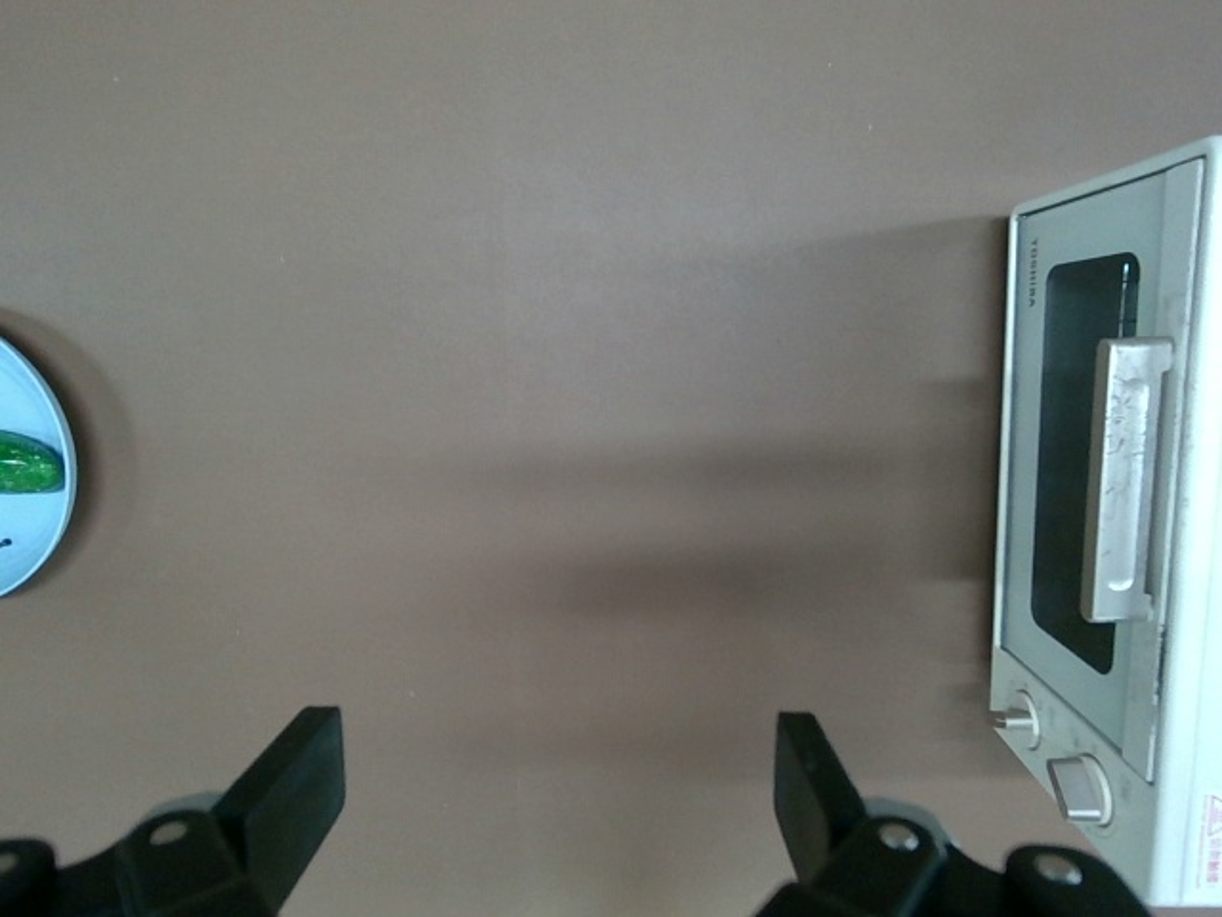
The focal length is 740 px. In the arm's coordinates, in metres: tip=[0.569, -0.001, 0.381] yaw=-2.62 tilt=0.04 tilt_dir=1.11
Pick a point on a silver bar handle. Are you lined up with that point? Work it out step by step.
Silver bar handle: at (1131, 363)
Going straight down, the gripper lands at: (626, 452)
Error right in the image ≈ 0.237 m
Error up in the image ≈ 0.065 m
Image right, in the arm's axes = (cos(yaw), sin(yaw)) = (cos(-2.62), sin(-2.62)) = (-0.867, -0.498)
Image up, in the arm's axes = (-sin(yaw), cos(yaw)) = (0.498, -0.867)
Move = error right × image right + error up × image up = 0.237 × (-0.867, -0.498) + 0.065 × (0.498, -0.867) = (-0.173, -0.174) m
New position = tip + move = (0.569, -0.001) + (-0.173, -0.174) = (0.396, -0.175) m
Length of the move = √((-0.173)² + (-0.174)²) = 0.245 m
Lined up (within 0.02 m)? 0.245 ≥ 0.02, so no
